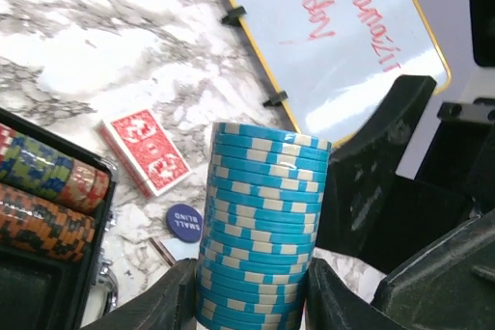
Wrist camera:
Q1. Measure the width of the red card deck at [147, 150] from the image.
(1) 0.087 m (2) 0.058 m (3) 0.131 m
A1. 1

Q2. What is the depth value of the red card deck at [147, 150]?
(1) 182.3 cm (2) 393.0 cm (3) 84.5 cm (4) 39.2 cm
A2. 4

